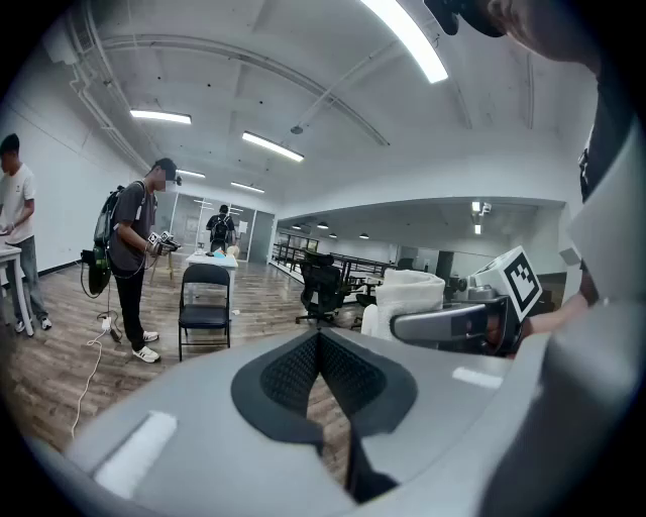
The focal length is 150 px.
Calculate the distance from point (x=252, y=190) to point (x=370, y=231). I need it in m.
about 4.92 m
the depth at point (x=296, y=120)? I need it in m.
about 2.57 m
does point (x=370, y=231) exceed 7 m in distance from the camera
(yes/no)
no
Seen from the camera, which is farther off, point (x=196, y=310) or point (x=295, y=311)?
point (x=295, y=311)
whether point (x=189, y=206) is farther from the viewer than point (x=252, y=190)
(yes/no)
no
quick q: point (x=242, y=123) under 2 m from the cam? (yes/no)
no
Point (x=295, y=311) from point (x=189, y=206), distance? I need it in m.
about 5.33 m
Find the distance between point (x=196, y=310) and point (x=242, y=123). I need it in m.
about 3.91 m
